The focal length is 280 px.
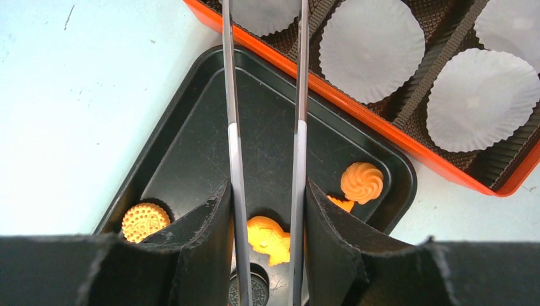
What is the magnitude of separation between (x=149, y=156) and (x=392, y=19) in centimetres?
25.8

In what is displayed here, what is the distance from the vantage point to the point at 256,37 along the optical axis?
208mm

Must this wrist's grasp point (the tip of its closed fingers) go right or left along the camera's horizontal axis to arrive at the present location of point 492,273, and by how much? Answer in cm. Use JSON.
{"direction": "right", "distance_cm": 2.7}

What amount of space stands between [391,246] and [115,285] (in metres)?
0.058

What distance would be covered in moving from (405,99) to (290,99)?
0.336ft

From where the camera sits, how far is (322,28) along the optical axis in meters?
0.238

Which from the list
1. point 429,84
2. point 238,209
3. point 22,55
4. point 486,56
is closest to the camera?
point 238,209

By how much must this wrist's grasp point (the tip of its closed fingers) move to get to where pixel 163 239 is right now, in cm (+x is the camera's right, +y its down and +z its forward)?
(-2.7, 0.6, -7.8)

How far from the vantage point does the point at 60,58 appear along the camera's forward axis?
26.9cm

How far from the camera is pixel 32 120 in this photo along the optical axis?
0.911 ft

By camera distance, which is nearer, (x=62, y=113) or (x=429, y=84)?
(x=429, y=84)

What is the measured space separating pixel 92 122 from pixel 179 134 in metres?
0.090

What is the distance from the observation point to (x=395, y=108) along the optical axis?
9.23 inches

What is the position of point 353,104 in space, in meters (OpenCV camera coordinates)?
(0.064, -0.038, 0.217)

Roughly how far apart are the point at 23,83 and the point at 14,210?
0.444 ft

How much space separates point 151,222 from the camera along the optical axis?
277 millimetres

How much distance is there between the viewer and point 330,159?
27.6 centimetres

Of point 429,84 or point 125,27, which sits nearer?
point 429,84

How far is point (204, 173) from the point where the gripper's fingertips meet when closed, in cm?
14.8

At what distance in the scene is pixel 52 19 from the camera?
0.264 metres

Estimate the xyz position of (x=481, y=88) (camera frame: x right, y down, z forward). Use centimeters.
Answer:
(20.0, -6.1, 25.9)

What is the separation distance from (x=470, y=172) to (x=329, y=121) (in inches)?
5.69

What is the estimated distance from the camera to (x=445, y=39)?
0.223 metres

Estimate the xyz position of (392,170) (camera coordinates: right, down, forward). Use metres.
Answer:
(0.119, 0.017, 0.271)

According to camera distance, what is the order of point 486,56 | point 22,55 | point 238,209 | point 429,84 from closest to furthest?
point 238,209, point 429,84, point 486,56, point 22,55

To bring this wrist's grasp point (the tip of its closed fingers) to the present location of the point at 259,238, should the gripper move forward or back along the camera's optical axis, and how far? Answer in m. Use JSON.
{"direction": "forward", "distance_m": 0.123}
